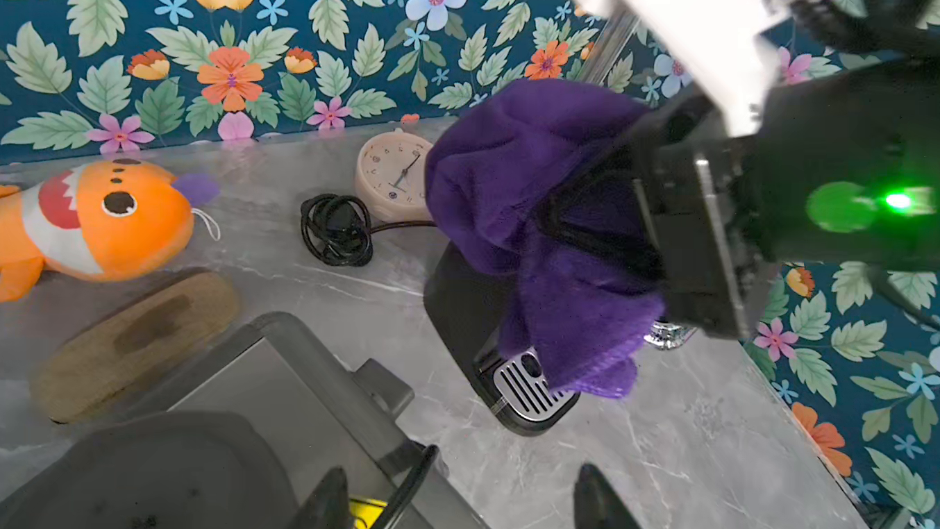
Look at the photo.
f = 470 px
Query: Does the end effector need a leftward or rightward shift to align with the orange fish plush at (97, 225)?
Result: In this image, the orange fish plush at (97, 225) sits on the gripper's left.
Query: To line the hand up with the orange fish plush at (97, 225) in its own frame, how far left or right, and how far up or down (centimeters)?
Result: Aligning the claw with the orange fish plush at (97, 225) in the end effector's frame takes 30.9 cm left and 8.7 cm down.
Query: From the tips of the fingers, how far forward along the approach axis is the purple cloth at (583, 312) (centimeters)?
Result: The purple cloth at (583, 312) lies ahead of the gripper tips, along the gripper axis, by 9.9 cm.
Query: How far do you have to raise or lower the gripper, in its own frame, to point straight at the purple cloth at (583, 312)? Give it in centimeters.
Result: The gripper's vertical error to the purple cloth at (583, 312), expressed in its own frame, is 3.3 cm down.
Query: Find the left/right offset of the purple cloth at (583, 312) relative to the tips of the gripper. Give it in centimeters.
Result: Measured left/right from the fingertips, the purple cloth at (583, 312) sits 4.8 cm right.
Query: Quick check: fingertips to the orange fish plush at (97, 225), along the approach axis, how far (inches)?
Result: Moving straight along its axis, the tool tip reaches the level of the orange fish plush at (97, 225) after 11.1 in.
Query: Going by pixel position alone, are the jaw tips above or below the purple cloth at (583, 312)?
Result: In the picture, the jaw tips are below the purple cloth at (583, 312).
